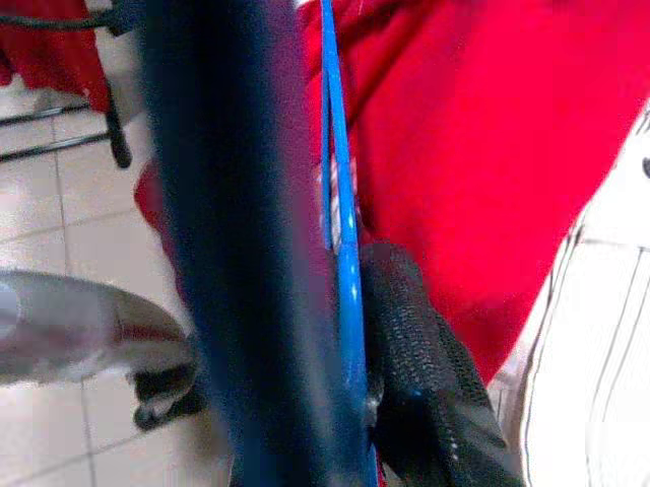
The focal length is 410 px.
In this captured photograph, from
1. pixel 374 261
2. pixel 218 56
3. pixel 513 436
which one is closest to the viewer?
pixel 218 56

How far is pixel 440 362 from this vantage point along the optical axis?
0.199 ft

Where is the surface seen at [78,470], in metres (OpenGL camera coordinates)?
(-0.438, -0.413, -0.724)

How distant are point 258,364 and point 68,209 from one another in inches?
44.14

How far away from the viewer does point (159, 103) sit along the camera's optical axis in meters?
0.051

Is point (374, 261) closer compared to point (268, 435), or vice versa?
point (268, 435)

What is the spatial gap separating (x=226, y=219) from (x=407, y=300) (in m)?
0.033

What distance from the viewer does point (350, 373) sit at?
6.1 cm

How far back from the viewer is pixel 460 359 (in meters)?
0.065

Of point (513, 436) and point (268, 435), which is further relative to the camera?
point (513, 436)

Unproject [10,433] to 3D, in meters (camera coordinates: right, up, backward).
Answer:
(-0.568, -0.354, -0.739)

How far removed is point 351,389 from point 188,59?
50mm

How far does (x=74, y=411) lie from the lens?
768mm

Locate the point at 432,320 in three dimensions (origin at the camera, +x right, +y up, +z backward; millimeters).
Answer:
(17, -14, -67)

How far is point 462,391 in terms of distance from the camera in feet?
0.195

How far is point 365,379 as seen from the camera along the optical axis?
0.061 meters

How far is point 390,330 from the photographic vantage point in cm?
6.3

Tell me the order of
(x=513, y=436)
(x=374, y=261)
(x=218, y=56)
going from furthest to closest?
(x=513, y=436) → (x=374, y=261) → (x=218, y=56)

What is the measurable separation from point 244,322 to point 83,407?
0.903m

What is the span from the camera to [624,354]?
0.190 m

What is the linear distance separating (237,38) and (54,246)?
3.522 ft

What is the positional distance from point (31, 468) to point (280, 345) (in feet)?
3.020

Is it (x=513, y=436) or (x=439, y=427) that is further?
(x=513, y=436)
